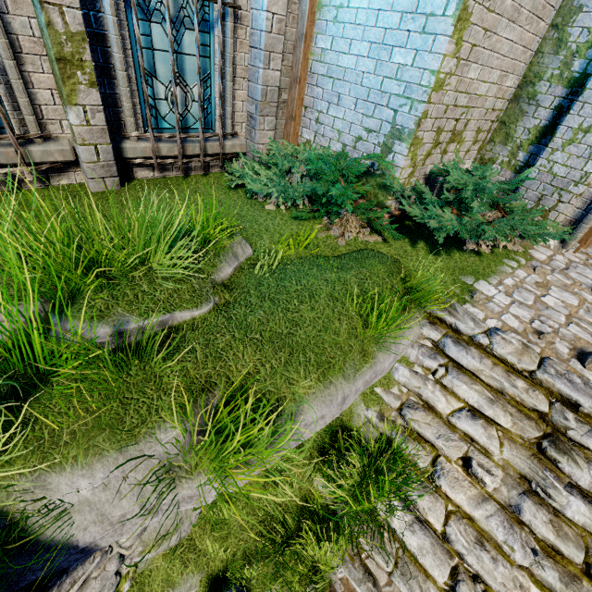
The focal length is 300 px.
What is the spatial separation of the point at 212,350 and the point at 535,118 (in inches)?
289

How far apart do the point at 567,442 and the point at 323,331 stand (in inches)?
126

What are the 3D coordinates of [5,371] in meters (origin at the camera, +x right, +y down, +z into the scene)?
(-2.24, 0.58, 2.28)

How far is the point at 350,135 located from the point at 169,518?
6.50 m

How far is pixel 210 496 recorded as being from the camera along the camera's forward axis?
99.3 inches

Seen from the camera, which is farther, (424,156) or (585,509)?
(424,156)

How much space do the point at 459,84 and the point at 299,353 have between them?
16.2 ft

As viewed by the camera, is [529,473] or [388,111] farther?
[388,111]

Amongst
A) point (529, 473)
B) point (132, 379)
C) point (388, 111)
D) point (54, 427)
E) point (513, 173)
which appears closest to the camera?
point (54, 427)

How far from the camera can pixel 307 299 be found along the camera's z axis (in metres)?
3.64

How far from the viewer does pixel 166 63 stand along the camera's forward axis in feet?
15.4

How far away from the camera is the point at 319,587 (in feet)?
10.7

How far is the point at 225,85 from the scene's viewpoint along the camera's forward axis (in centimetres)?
530

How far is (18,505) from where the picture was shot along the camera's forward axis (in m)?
1.92

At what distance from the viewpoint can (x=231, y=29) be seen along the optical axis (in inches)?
189

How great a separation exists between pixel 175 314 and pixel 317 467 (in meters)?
2.71

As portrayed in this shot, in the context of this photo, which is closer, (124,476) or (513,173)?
(124,476)

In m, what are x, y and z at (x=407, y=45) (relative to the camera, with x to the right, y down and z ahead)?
(1.65, -3.70, 4.38)

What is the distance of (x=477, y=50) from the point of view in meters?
4.46

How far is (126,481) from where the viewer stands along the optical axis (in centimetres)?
218

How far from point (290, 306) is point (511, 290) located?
3.86 m

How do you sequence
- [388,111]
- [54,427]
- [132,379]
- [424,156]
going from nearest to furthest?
[54,427], [132,379], [388,111], [424,156]

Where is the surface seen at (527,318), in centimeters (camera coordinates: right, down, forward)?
(350, 34, 446)
